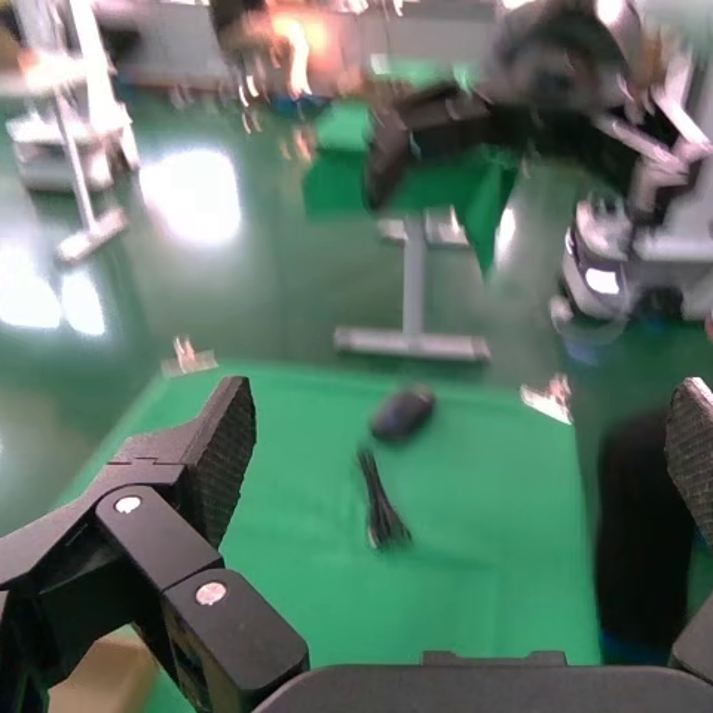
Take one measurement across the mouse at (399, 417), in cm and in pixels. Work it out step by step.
True span: about 9.2 cm
Edge pixels: (376, 438), (431, 391)
Span in pixels = sqrt((431 - 376)^2 + (438 - 391)^2) = 72 px
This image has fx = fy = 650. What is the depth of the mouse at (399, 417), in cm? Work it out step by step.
Depth = focal length * true span / span in pixels = 650 * 9.2 / 72 = 83.1 cm
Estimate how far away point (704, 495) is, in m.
0.136
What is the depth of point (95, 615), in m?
0.101
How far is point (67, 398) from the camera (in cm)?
191.8
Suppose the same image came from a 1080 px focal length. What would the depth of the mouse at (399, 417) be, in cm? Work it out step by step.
Depth = focal length * true span / span in pixels = 1080 * 9.2 / 72 = 138.0 cm
